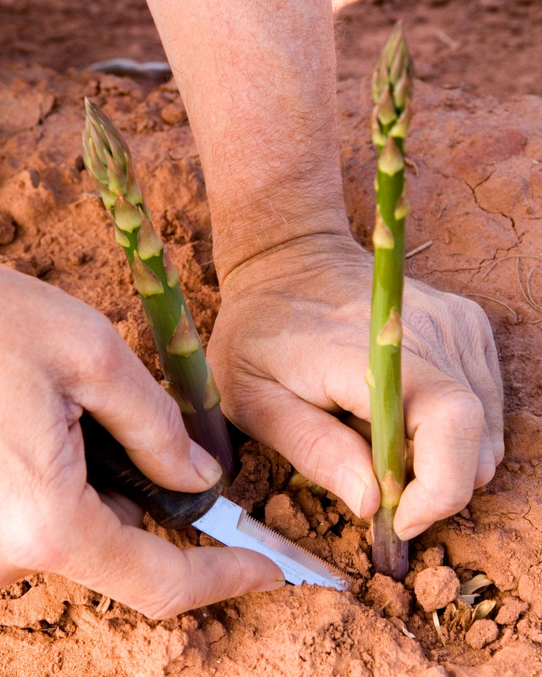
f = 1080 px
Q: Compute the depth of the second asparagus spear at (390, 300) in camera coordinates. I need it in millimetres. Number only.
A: 345
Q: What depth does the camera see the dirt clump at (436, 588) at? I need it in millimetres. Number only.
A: 403
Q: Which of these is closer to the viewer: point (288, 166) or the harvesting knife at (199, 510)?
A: harvesting knife at (199, 510)
